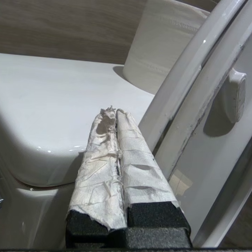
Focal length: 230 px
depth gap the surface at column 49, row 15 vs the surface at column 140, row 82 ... 6.9 centimetres
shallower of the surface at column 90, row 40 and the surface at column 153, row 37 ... the surface at column 153, row 37
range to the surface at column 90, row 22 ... 42.6 centimetres
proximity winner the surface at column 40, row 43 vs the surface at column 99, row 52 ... the surface at column 40, row 43
